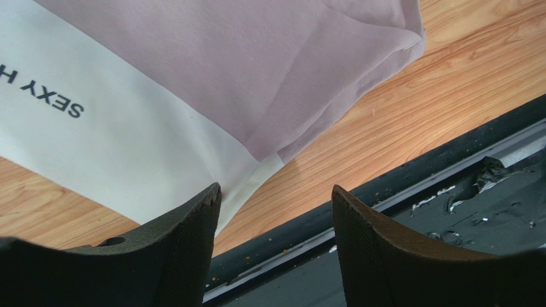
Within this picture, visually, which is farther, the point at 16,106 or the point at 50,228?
the point at 50,228

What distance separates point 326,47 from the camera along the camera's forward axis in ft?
0.520

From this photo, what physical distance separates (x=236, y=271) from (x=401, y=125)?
16.1cm

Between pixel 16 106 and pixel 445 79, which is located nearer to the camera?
pixel 16 106

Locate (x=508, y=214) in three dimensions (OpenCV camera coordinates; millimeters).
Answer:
(202, 51, 240)

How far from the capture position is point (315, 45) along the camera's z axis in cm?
15.7

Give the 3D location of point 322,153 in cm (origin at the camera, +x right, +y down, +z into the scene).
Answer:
(3.0, -0.2, 18.0)

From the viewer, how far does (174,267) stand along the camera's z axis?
0.085 metres

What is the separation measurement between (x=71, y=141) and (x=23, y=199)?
4.0cm

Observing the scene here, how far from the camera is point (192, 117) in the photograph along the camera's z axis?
0.151 metres

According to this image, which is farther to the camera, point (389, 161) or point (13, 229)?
point (389, 161)

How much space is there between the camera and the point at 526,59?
198 millimetres

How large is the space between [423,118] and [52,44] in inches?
8.53

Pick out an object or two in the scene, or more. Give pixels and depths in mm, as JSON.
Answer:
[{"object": "black base rail", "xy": [397, 185], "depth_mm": 226}]

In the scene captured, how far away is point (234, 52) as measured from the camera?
0.481 ft

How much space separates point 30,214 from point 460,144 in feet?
0.978

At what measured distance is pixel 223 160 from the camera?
0.164m

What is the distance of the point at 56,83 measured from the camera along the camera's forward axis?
130 mm
